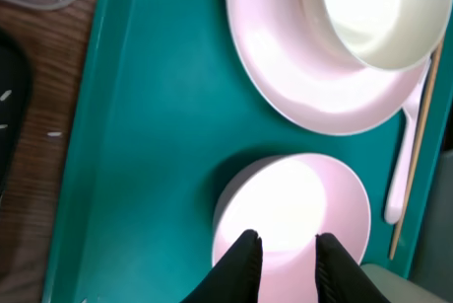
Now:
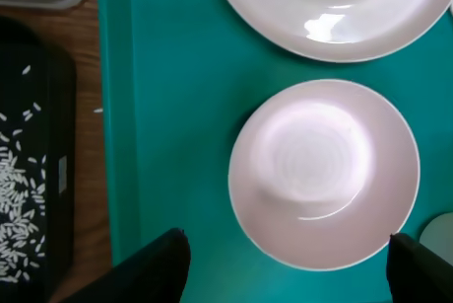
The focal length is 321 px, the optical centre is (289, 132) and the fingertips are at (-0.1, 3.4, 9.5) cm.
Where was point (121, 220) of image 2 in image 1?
[61, 260]
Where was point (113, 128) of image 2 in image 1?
[78, 158]
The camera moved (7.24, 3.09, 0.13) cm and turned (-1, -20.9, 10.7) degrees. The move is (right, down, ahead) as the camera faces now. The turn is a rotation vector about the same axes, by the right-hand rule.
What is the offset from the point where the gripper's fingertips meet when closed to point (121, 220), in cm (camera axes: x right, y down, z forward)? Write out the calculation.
In image 1: (61, 260)
Lens distortion: small
With the camera's turn undone = (61, 260) rotated by (1, 20.9, -10.7) degrees = (228, 259)
Parallax in x = 228 - 121 = 107 px
Pixels from centre = 228 - 289 = -61 px
Depth = (focal length · move right - pixels from centre · move ahead) / parallax = (321 · 7.24 - (-61) · 0.13) / 107 = (2324.04 - (-7.93)) / 107 = 2331.97 / 107 = 21.8 cm
Right of the camera = (x - centre x) · depth / focal length = (121 - 289) · 21.8 / 321 = -11.4 cm
Down from the camera = (y - centre y) · depth / focal length = (220 - 132) · 21.8 / 321 = 6.0 cm
From the fingertips = (right, down, depth) - fingertips = (-11.4, 6.0, 21.8) - (-0.1, 3.4, 9.5) = (-11.3, 2.6, 12.3) cm
Between the fingers? no
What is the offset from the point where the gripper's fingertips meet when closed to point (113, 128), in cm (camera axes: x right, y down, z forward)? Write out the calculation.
In image 1: (78, 158)
Lens distortion: small
With the camera's turn undone = (78, 158) rotated by (1, 20.9, -10.7) degrees = (224, 172)
Parallax in x = 224 - 113 = 111 px
Pixels from centre = 224 - 289 = -65 px
Depth = (focal length · move right - pixels from centre · move ahead) / parallax = (321 · 7.24 - (-65) · 0.13) / 111 = (2324.04 - (-8.45)) / 111 = 2332.49 / 111 = 21.0 cm
Right of the camera = (x - centre x) · depth / focal length = (113 - 289) · 21.0 / 321 = -11.5 cm
Down from the camera = (y - centre y) · depth / focal length = (128 - 132) · 21.0 / 321 = -0.3 cm
From the fingertips = (right, down, depth) - fingertips = (-11.5, -0.3, 21.0) - (-0.1, 3.4, 9.5) = (-11.4, -3.7, 11.5) cm
Between the fingers? no
